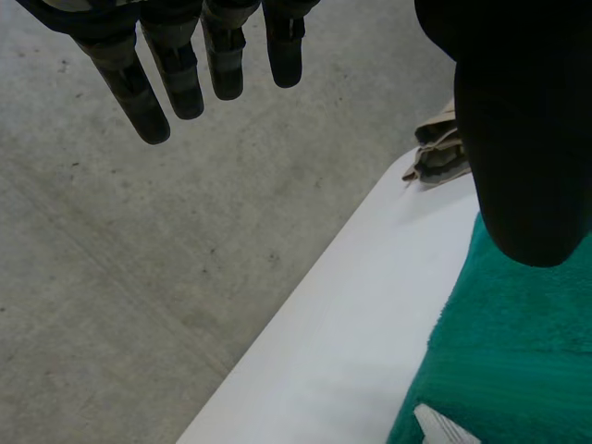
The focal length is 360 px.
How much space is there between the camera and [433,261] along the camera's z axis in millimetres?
415

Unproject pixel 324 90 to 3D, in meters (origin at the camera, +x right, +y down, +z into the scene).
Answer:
(0.066, -0.329, 0.884)

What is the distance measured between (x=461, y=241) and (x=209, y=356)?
0.45 meters

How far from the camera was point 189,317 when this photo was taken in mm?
616

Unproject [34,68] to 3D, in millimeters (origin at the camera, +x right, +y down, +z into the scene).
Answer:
(-431, -257, 592)

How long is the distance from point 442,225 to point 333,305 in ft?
0.61

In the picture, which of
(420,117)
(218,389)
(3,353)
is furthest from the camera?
(420,117)

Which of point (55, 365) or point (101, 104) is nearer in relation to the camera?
point (55, 365)

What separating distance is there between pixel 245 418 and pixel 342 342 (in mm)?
161

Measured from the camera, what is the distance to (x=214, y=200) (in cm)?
68.6

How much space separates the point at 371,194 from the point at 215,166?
363 millimetres

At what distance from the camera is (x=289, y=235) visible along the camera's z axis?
746 mm

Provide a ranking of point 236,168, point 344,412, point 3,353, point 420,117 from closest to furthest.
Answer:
point 344,412 < point 3,353 < point 236,168 < point 420,117

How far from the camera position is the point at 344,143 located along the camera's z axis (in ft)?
2.87

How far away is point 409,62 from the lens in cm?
107.1

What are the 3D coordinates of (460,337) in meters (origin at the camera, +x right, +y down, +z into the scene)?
(0.128, 0.088, 0.284)

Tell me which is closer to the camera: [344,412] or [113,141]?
[344,412]

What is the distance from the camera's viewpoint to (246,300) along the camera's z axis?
670mm

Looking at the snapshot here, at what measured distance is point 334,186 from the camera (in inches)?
32.67

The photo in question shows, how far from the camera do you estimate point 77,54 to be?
629 millimetres

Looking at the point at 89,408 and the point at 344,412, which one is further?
the point at 89,408

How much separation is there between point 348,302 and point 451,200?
20.1 cm

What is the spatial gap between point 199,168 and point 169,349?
32.5 cm
